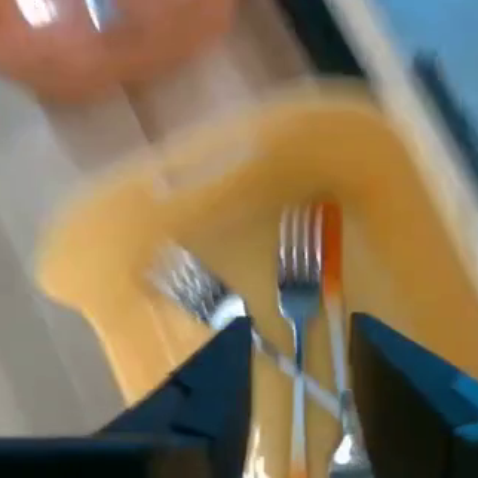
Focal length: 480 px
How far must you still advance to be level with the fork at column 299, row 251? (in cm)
12.3
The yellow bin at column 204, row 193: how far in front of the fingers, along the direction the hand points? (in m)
0.120
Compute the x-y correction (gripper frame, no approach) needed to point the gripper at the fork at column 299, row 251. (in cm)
0.9 right, then 2.6 down
